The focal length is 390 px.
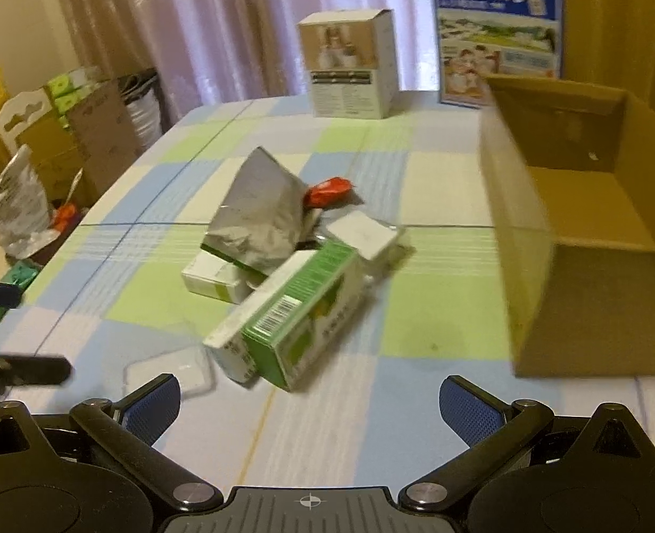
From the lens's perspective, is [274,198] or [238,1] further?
[238,1]

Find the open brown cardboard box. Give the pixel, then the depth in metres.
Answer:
[598, 229], 0.377 metres

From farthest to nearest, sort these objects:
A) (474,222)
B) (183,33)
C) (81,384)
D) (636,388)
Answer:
(183,33) → (474,222) → (81,384) → (636,388)

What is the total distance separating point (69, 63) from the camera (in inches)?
60.85

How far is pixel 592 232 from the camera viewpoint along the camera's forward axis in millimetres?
374

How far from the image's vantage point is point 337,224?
14.82 inches

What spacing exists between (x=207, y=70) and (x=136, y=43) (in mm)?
414

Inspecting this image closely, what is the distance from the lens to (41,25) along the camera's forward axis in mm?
1348

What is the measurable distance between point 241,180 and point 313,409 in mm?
240

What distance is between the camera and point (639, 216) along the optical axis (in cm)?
38.0

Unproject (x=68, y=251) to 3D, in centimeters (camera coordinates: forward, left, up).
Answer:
(49.9, 38.0, 2.6)

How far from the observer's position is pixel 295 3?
1314 millimetres

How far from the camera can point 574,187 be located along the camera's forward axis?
17.19 inches

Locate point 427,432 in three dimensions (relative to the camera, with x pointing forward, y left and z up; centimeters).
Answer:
(25.1, -6.9, -11.3)

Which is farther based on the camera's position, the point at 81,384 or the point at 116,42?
the point at 116,42

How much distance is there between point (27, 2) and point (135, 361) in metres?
2.127

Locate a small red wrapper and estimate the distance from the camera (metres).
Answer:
(330, 191), 0.456 metres

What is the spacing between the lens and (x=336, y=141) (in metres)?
0.605

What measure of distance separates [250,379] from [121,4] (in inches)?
74.05
